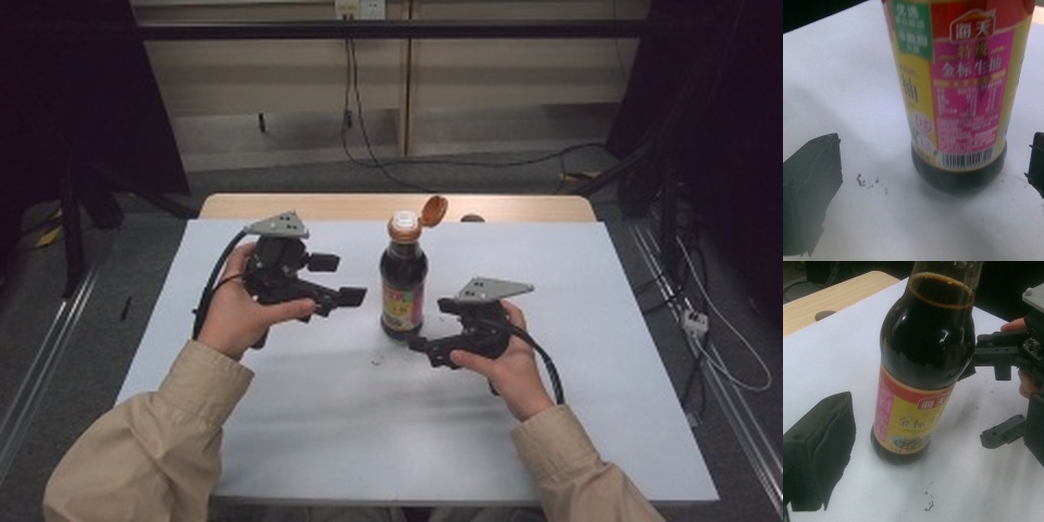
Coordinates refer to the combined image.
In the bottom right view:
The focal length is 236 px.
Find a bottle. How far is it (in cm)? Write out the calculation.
Pixel: (923, 364)
Endpoints: (881, 352), (971, 360)
Span in pixels = √((971 − 881)² + (360 − 352)²) = 90 px
Actual span ≈ 5.9 cm
Depth = focal length × actual span ÷ span in pixels = 236 × 5.9 ÷ 90 = 15.5 cm
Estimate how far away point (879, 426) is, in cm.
21.6
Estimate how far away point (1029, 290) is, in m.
0.194
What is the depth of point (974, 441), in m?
0.298
